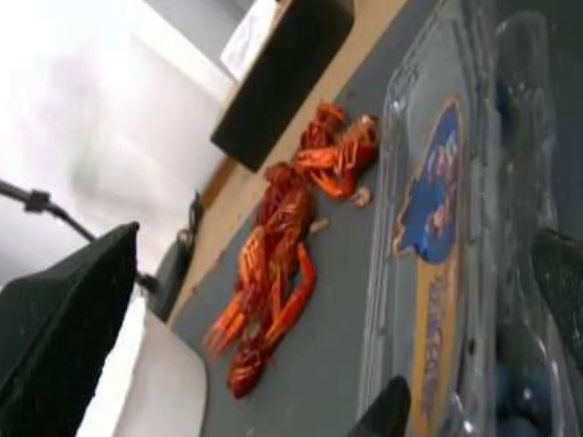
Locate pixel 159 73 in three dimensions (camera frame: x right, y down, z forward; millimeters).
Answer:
(-213, -176, 768)

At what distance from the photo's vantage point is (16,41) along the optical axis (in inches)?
31.56

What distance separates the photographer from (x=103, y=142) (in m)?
0.897

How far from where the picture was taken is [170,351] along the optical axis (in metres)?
0.492

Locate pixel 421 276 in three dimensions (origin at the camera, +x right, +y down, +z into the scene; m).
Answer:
(0.063, 0.021, 0.232)

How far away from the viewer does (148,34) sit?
0.740 m

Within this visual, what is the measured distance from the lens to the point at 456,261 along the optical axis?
21.0 centimetres

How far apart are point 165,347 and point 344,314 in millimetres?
224

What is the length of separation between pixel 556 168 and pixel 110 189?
0.877 meters

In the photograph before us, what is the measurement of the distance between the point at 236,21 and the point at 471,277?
2.521ft

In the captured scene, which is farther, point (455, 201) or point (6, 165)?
point (6, 165)

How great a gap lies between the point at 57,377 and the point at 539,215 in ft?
0.724

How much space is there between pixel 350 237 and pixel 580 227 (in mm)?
192

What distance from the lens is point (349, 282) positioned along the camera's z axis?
358mm

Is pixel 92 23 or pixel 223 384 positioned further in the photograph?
pixel 92 23

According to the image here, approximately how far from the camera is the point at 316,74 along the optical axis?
0.621 meters

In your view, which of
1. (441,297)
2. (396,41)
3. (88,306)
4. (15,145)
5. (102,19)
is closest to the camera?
(88,306)

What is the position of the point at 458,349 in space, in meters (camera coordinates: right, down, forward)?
(0.068, 0.040, 0.194)

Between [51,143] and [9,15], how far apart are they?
0.638 feet

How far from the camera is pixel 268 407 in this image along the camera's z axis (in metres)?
0.388

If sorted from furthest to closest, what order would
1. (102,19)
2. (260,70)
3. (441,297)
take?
(102,19) > (260,70) > (441,297)

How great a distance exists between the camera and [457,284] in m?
0.206

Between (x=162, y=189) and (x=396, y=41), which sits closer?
(x=396, y=41)
